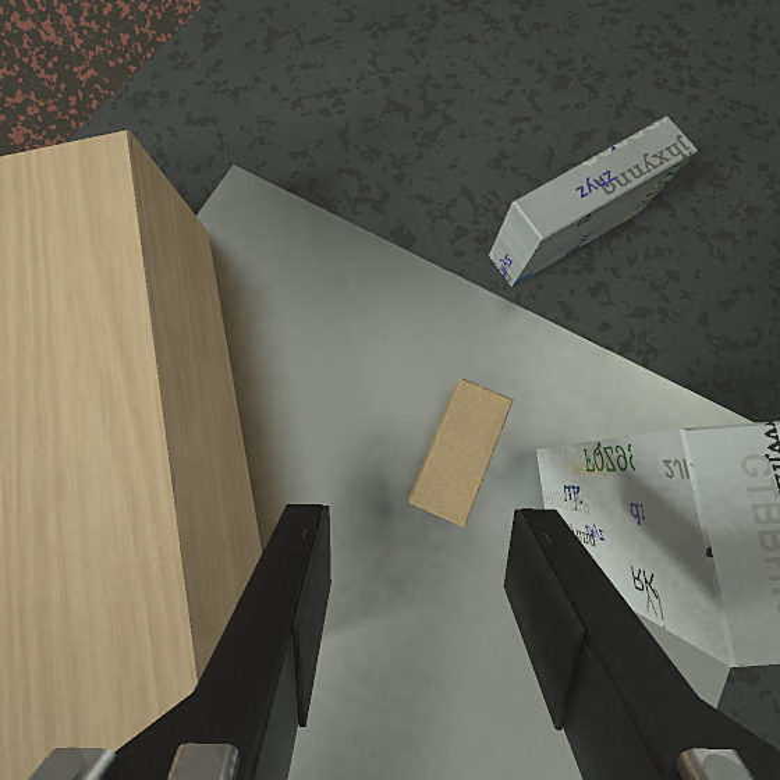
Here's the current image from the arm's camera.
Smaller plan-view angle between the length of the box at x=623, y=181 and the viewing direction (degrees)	61
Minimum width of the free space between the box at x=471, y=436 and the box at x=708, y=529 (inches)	0.9
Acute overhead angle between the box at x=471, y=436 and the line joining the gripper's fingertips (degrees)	68
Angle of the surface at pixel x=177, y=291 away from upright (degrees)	0
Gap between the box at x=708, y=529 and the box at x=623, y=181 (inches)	3.5
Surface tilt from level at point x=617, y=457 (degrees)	90
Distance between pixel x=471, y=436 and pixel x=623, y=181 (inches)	5.3
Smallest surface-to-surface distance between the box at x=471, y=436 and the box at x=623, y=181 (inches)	2.6
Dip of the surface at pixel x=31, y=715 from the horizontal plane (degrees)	0
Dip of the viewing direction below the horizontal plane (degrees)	78
